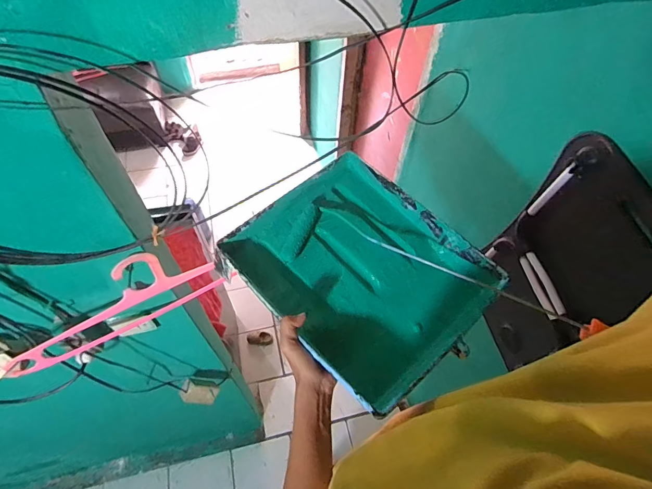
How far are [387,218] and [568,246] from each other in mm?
397

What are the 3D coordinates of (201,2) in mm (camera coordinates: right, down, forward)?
(-117, -229, 367)

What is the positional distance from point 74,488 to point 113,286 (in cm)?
188.3

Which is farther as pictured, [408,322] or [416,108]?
[416,108]

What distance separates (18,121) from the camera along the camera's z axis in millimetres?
413

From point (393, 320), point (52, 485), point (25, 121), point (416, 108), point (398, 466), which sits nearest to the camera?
point (398, 466)

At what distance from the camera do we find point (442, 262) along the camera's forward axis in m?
0.63

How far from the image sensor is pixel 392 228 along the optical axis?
0.66 meters

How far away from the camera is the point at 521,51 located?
83.7 centimetres

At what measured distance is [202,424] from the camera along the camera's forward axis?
2.06 m

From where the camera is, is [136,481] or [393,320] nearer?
[393,320]

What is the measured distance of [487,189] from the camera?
1105 millimetres

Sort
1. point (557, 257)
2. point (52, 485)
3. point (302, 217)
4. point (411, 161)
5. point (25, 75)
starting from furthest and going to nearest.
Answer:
point (52, 485) > point (411, 161) > point (557, 257) > point (302, 217) > point (25, 75)

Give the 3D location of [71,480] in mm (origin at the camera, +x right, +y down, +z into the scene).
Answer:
(-1257, 1167, 1916)

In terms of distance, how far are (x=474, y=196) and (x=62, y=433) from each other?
7.209 feet

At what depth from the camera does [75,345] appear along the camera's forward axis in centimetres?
75.3

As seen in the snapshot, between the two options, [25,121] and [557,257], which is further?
[557,257]

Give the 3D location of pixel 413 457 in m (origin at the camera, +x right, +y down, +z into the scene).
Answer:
(0.072, 0.174, 0.317)

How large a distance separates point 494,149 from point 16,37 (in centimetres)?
99.6

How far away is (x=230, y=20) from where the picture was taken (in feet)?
1.26

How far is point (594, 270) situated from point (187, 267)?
4.072 ft

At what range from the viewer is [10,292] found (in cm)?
64.8

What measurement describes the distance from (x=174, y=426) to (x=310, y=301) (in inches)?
73.15
